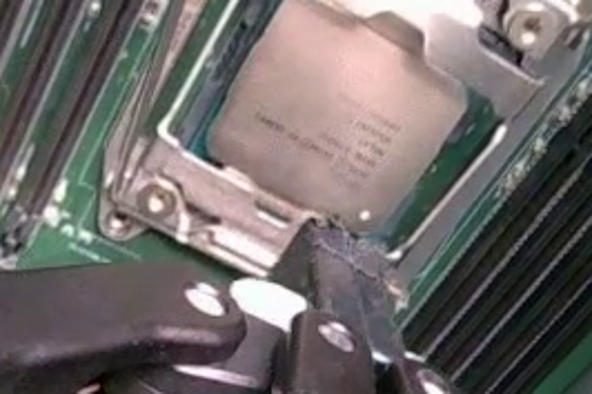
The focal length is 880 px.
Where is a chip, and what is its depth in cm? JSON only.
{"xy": [337, 116], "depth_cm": 17.8}
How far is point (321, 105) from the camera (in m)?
0.177
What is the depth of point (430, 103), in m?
0.176
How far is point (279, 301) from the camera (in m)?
0.132
